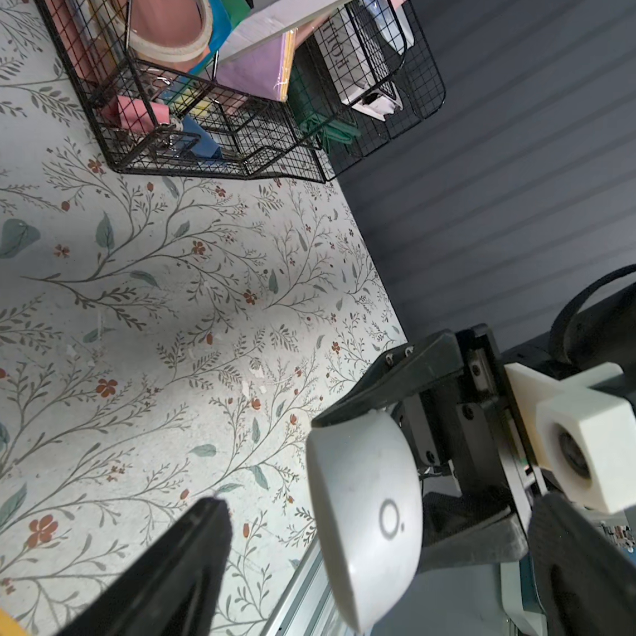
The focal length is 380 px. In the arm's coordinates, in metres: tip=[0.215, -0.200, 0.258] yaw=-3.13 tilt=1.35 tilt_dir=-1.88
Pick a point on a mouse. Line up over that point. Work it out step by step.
Mouse: at (364, 516)
Where the gripper would land: (2, 586)
Error right in the image ≈ 0.017 m
Error up in the image ≈ 0.004 m
Image right, in the arm's axes = (cos(yaw), sin(yaw)) = (cos(-3.13), sin(-3.13)) = (-1.000, -0.012)
Image up, in the arm's axes = (-sin(yaw), cos(yaw)) = (0.012, -1.000)
Move = error right × image right + error up × image up = 0.017 × (-1.000, -0.012) + 0.004 × (0.012, -1.000) = (-0.017, -0.004) m
Goal = tip + move = (0.215, -0.200) + (-0.017, -0.004) = (0.198, -0.204) m
Distance to move = √((-0.017)² + (-0.004)²) = 0.017 m
Already lined up (within 0.02 m)? 0.017 < 0.02, so yes
